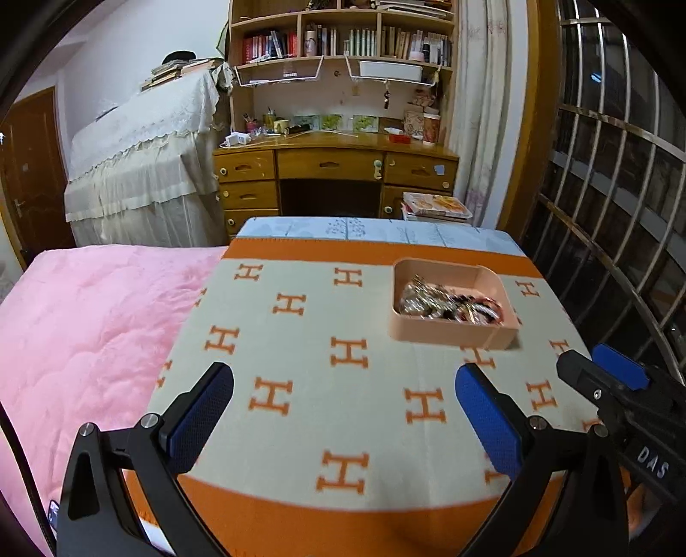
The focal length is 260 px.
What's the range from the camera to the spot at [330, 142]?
108.3 cm
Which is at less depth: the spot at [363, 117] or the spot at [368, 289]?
The spot at [368, 289]
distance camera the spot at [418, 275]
41.0 cm
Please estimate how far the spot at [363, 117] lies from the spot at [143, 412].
171.2 cm
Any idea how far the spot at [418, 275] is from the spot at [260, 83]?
133.9 cm
